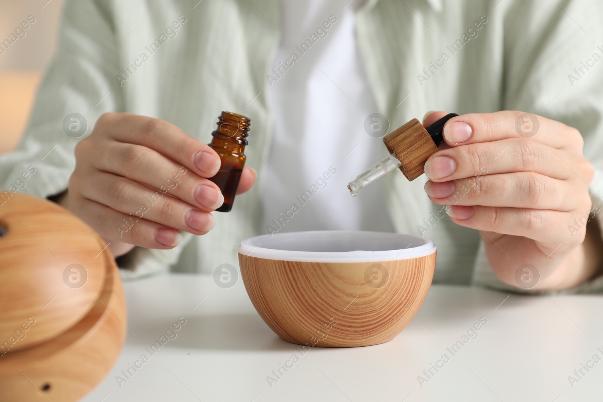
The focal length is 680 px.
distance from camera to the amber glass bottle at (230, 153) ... 39.2 cm.
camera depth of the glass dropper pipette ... 36.1 cm.
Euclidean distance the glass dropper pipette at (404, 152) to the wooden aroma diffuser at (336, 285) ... 8.0 cm.
